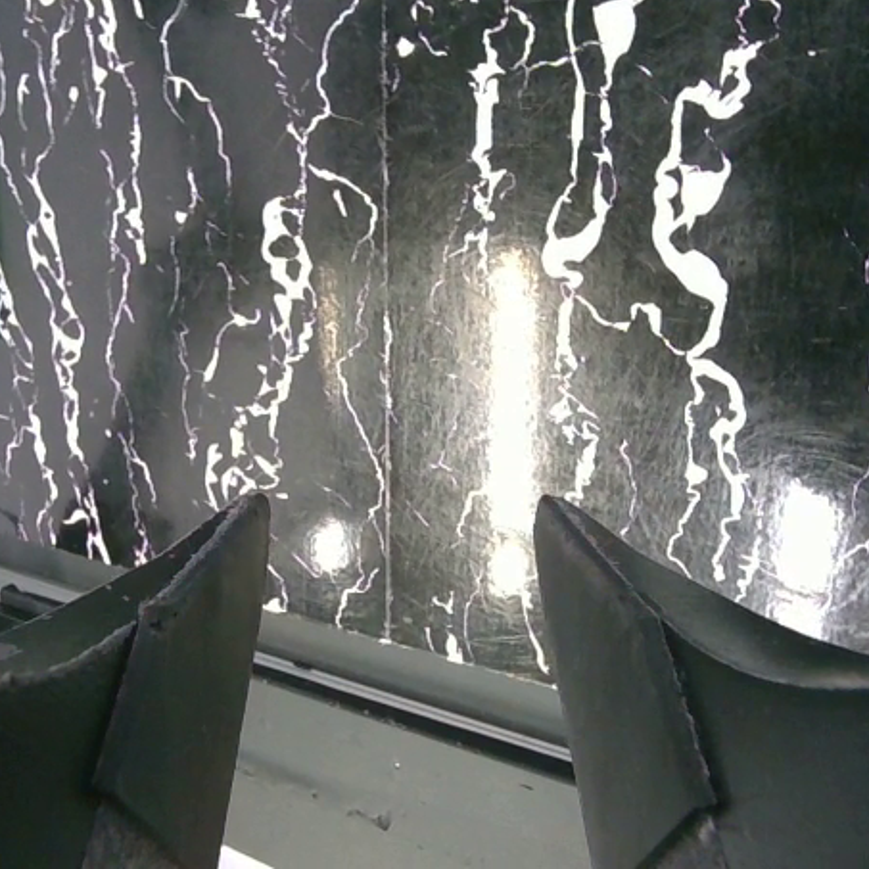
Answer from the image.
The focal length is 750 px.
| forward distance from the fingertips along the gripper's pointing direction to the metal rail at pixel (363, 687) | 5.6 centimeters |
| side offset from the fingertips to the metal rail at pixel (363, 687) | left by 2.0 centimeters |
